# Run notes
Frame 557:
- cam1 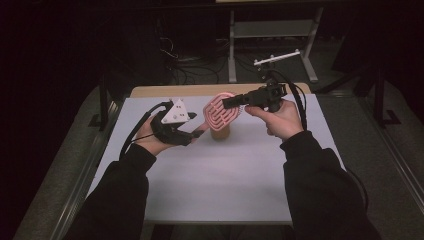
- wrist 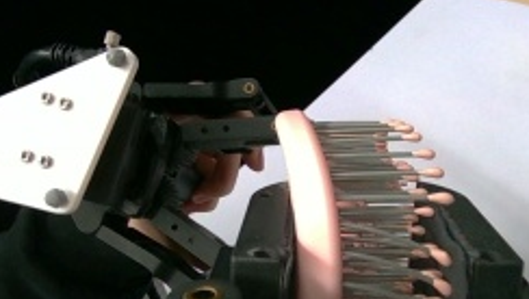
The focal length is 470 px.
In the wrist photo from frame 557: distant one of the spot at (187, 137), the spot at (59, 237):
spot at (59, 237)
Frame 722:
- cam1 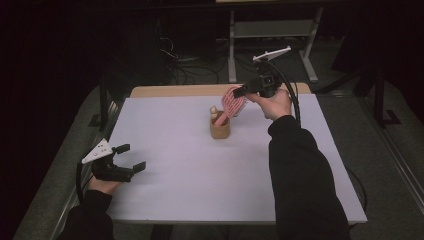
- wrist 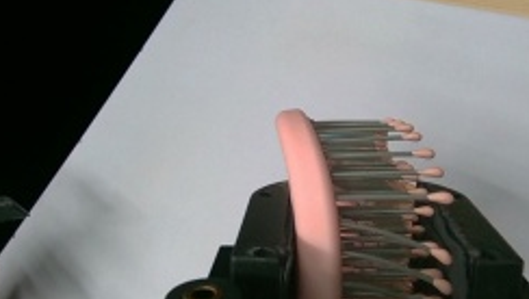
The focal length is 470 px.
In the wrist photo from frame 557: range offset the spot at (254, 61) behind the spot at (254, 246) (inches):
46.1
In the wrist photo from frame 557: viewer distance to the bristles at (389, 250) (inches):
3.4
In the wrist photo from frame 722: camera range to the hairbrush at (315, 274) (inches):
3.1
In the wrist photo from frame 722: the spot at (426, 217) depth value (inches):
3.7
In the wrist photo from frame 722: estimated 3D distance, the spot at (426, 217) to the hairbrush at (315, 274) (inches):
1.2
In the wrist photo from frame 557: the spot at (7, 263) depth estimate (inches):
11.5
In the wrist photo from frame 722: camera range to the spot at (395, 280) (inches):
3.4
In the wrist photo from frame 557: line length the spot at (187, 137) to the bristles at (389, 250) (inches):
6.0
